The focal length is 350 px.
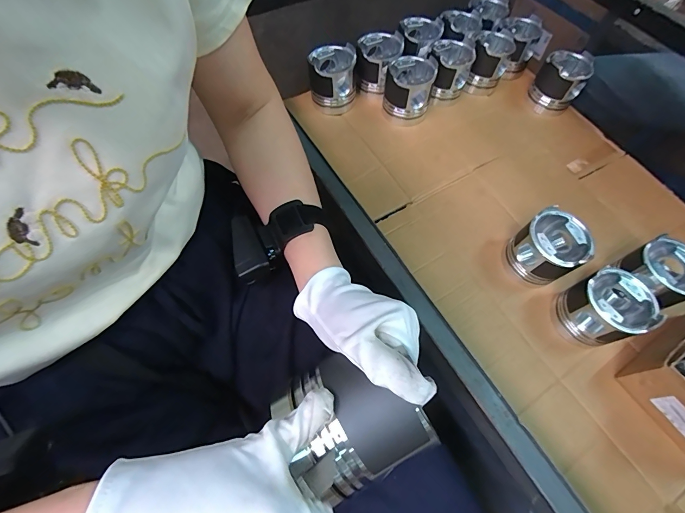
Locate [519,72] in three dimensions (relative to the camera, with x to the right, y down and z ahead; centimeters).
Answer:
(44.4, -46.0, 86.7)

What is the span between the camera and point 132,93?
198 mm

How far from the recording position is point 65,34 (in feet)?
0.564

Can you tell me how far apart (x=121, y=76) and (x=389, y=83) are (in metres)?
0.602

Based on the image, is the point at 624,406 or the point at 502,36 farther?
the point at 502,36

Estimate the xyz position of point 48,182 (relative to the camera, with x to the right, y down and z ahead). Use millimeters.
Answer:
(-161, -41, 189)

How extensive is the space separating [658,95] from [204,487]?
103.8cm

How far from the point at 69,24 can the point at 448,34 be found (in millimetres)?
798

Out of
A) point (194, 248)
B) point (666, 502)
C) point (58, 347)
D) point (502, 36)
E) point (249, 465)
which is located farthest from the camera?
point (502, 36)

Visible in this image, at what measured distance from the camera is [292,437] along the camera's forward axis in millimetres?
218

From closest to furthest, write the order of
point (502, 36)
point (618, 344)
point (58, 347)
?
point (58, 347) < point (618, 344) < point (502, 36)

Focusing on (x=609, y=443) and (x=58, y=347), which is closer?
(x=58, y=347)

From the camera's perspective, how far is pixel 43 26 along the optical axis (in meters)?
0.165

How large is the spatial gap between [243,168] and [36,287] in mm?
206

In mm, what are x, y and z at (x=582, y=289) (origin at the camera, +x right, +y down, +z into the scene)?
(365, 51, 527)

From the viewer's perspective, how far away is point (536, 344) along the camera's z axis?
0.564 meters

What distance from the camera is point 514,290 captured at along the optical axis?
0.592m

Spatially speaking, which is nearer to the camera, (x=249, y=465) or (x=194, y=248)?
(x=249, y=465)

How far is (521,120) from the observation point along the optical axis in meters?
0.796

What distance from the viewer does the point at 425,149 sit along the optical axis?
714mm

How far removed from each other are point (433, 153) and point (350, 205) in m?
0.397

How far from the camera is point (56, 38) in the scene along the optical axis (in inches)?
6.69

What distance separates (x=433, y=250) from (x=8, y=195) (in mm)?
565
